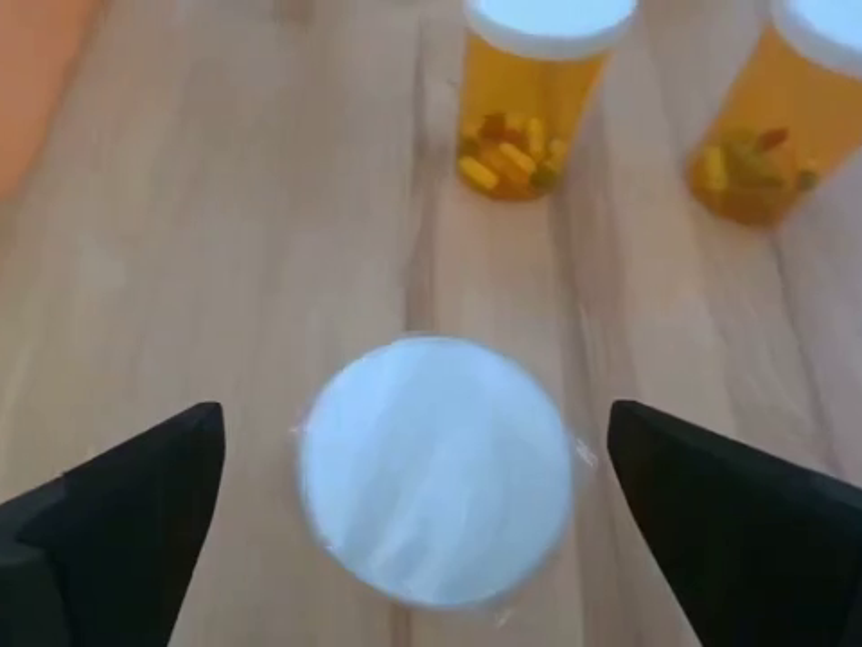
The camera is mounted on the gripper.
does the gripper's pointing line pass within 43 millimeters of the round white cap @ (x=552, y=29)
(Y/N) N
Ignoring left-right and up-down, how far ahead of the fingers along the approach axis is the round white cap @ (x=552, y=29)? 0.062 meters
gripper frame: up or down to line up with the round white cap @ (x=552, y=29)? up
